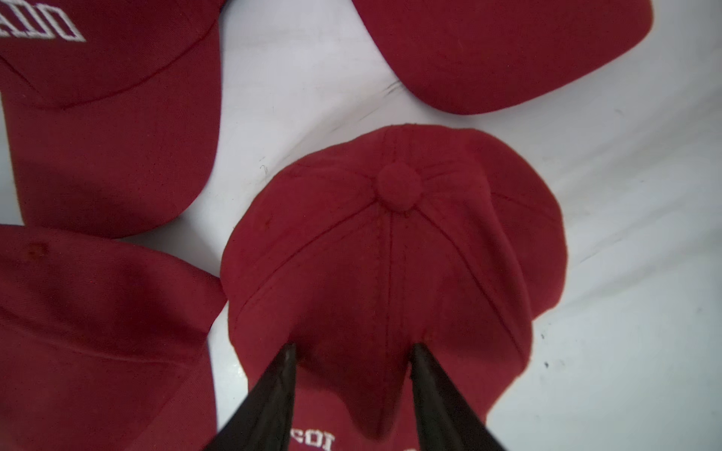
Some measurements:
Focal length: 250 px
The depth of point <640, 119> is 15.7 centimetres.
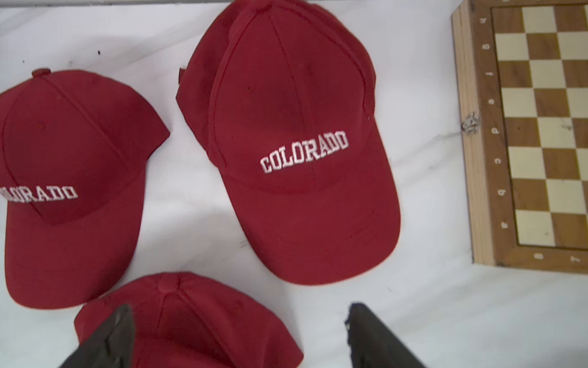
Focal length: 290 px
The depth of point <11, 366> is 26.7 centimetres.
